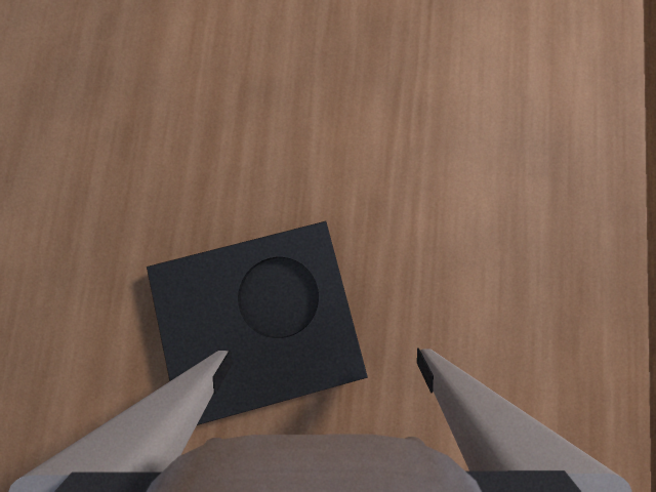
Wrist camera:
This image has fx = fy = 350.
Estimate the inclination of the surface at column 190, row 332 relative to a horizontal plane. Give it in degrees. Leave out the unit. 0
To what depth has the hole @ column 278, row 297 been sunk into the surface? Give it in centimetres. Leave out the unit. 0.5
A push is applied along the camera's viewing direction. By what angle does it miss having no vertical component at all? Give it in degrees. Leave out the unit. 83
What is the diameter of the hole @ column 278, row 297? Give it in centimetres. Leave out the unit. 3.6
